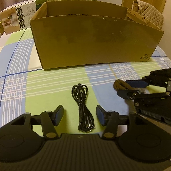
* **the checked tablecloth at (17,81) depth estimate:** 8.2 inches
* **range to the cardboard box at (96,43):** 7.9 inches
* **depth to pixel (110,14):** 12.9 inches
